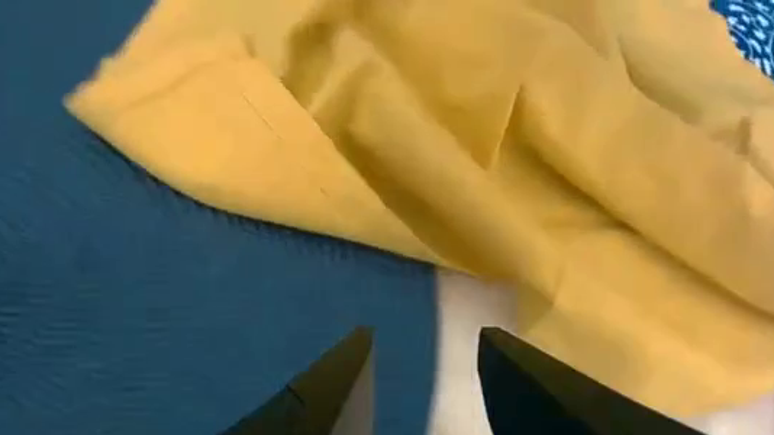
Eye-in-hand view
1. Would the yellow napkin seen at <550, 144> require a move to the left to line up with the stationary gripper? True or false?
True
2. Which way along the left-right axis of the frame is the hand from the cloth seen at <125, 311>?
right
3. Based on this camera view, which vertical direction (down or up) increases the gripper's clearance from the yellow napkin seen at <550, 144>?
down
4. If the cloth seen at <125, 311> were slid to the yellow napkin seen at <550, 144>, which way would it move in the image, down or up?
up
